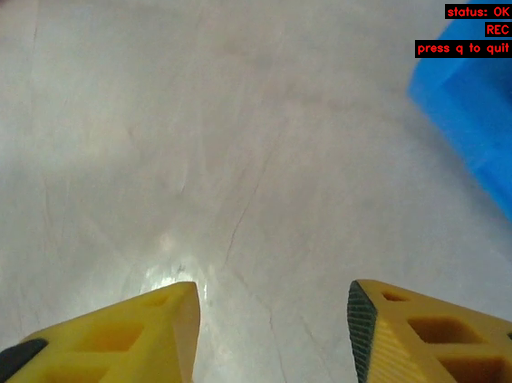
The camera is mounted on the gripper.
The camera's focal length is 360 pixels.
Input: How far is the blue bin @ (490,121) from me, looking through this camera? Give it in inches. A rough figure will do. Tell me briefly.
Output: Estimated at 5 inches.
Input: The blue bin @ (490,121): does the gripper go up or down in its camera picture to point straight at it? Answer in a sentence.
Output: Shift up, then it points at the blue bin @ (490,121).
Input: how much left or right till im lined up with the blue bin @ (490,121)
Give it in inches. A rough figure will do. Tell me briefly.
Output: Estimate: 3 inches to the right.
